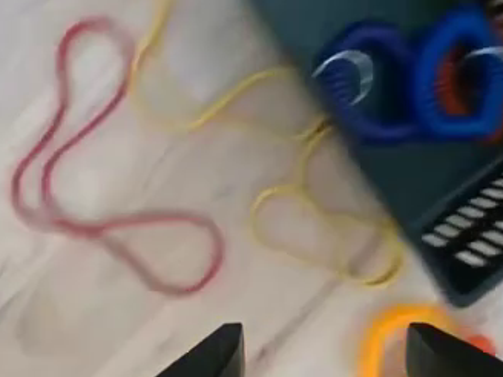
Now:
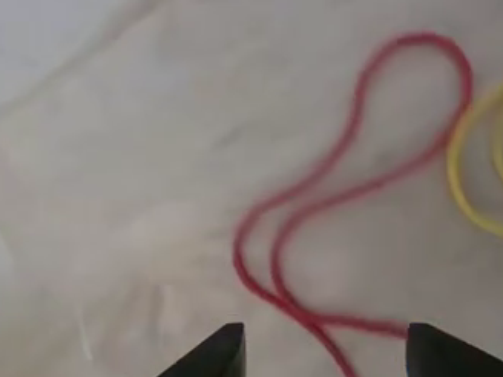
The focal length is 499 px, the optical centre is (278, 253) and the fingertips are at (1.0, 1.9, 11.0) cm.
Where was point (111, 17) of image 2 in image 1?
out of view
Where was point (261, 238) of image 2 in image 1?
[31, 183]
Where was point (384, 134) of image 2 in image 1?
[88, 90]
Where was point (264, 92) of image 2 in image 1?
out of view
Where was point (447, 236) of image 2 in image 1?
[153, 143]
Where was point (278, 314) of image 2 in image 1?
[64, 236]
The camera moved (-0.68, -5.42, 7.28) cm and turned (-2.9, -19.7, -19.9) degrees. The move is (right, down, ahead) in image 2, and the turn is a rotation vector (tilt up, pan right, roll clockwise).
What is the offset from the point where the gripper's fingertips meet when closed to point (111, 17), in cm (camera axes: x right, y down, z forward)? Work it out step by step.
Same point in image 1: out of view, so can't triangulate
Estimated depth ≈ 14.1 cm
Right of the camera = (x − centre x) × depth ÷ focal length = (111 − 278) × 14.1 ÷ 499 = -4.7 cm
Down from the camera = (y − centre y) × depth ÷ focal length = (17 − 253) × 14.1 ÷ 499 = -6.7 cm
From the fingertips = (right, down, depth) − fingertips = (-4.7, -6.7, 14.1) − (1.0, 1.9, 11.0) = (-5.7, -8.6, 3.1) cm
Between the fingers? no
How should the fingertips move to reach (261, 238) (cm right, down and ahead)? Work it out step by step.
Same point in image 1: (31, 183)
Lens distortion: small
Corrected for the turn = (31, 183) rotated by (2.9, 19.7, 19.9) degrees = (254, 119)
Parallax in y = 119 − 238 = -119 px
Pixels from centre = 119 − 253 = -134 px
Depth = (focal length × move down − pixels from centre × move ahead) ÷ parallax = (499 × (-5.42) − (-134) × 7.28) ÷ (-119) = (-2704.58 − (-975.52)) ÷ (-119) = -1729.06 ÷ (-119) = 14.5 cm
Right of the camera = (x − centre x) × depth ÷ focal length = (261 − 278) × 14.5 ÷ 499 = -0.5 cm
Down from the camera = (y − centre y) × depth ÷ focal length = (238 − 253) × 14.5 ÷ 499 = -0.4 cm
From the fingertips = (right, down, depth) − fingertips = (-0.5, -0.4, 14.5) − (1.0, 1.9, 11.0) = (-1.5, -2.3, 3.5) cm
Between the fingers? no
